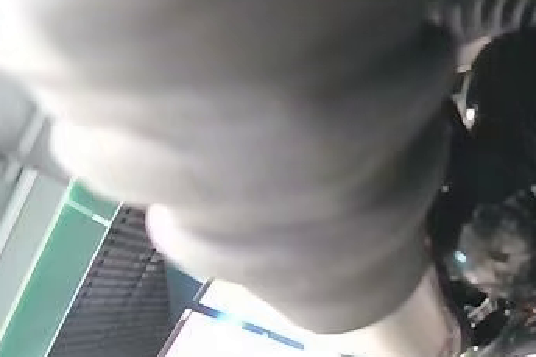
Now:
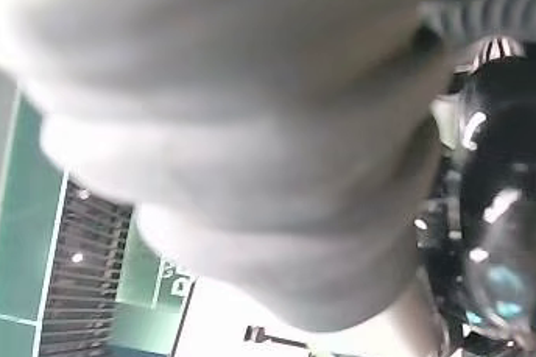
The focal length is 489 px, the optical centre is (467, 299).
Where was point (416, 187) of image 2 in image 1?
moved
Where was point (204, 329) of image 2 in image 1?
hidden
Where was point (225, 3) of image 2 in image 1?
on the gripper
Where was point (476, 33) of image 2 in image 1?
on the gripper
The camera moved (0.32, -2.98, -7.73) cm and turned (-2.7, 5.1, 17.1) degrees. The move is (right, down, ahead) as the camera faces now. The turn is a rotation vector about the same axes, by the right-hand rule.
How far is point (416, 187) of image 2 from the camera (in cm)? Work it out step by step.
In image 1: it moved, so can't triangulate
Estimated depth: about 6.9 cm
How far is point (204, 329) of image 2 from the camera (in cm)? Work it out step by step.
In image 1: hidden, so can't triangulate
Estimated depth: about 119.1 cm
